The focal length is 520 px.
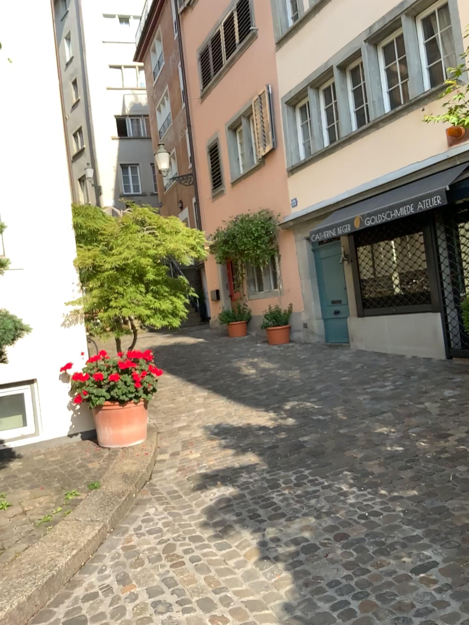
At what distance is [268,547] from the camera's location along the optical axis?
284 centimetres

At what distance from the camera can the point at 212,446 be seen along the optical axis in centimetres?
465

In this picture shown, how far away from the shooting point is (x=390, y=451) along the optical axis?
4031 mm

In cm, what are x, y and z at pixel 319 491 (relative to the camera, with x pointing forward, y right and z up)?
(349, 56, -120)

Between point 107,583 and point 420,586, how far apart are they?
59.0 inches

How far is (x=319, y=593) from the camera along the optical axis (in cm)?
239

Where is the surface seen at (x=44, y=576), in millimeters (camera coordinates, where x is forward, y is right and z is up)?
(2578, -941, -1305)

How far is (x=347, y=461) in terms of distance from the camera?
3.95 metres

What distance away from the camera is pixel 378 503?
10.5 ft

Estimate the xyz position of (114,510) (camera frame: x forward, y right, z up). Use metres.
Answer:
(3.44, -0.79, -1.31)

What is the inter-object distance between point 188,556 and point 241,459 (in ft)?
4.85

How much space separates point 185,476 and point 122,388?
1.09 metres

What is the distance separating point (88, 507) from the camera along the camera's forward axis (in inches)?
134

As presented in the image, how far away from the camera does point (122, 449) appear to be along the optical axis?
15.7 ft

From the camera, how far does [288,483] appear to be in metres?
3.66
